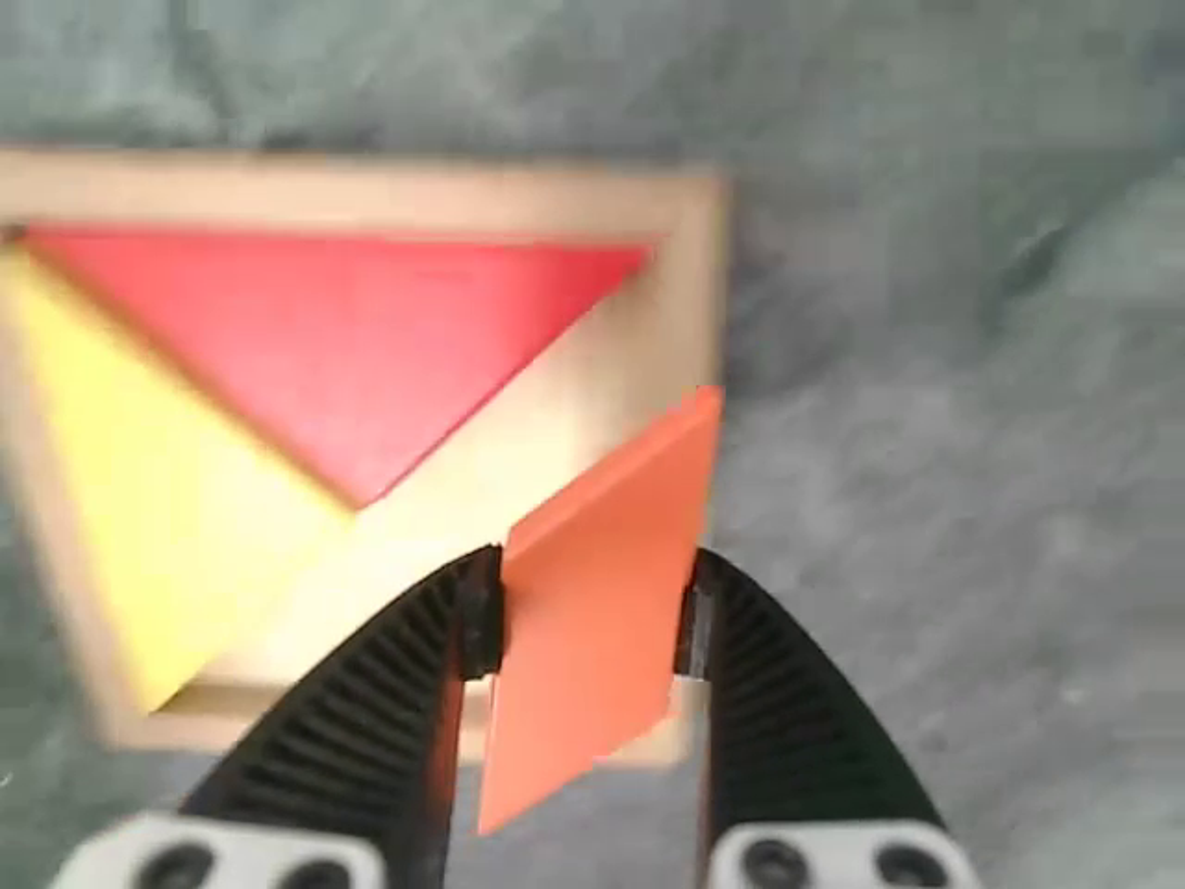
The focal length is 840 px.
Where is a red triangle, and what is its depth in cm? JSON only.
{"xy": [336, 334], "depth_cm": 13.7}
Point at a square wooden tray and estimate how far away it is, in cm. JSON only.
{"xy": [373, 186], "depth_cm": 12.7}
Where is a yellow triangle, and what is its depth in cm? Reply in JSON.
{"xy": [130, 465], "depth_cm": 14.9}
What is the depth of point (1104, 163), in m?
0.13
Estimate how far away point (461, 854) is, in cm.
20.5
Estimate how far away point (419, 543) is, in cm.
16.4
